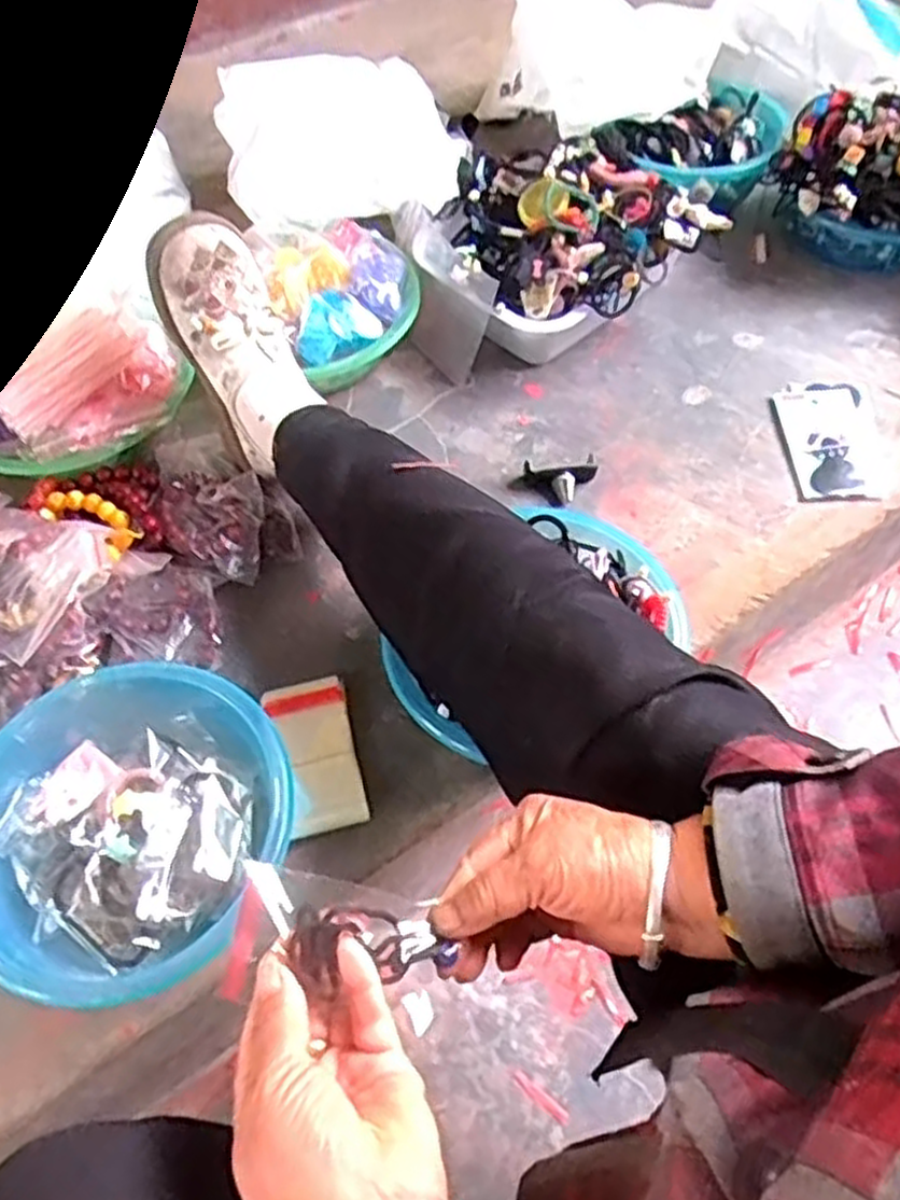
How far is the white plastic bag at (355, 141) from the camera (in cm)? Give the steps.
Opposite edges: (224, 141), (466, 142)
Actual size ≈ 30.7 cm
Apparent size = √((466 − 224)² + (142 − 141)²) = 242 px
Focal length ≈ 830 px
Depth = focal length × actual size / apparent size = 830 × 30.7 / 242 = 105.3 cm
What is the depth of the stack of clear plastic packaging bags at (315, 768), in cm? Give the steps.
Opposite edges: (300, 683), (335, 830)
Actual size ≈ 11.8 cm
Apparent size = √((335 − 300)² + (830 − 683)²) = 151 px
Depth = focal length × actual size / apparent size = 830 × 11.8 / 151 = 64.9 cm
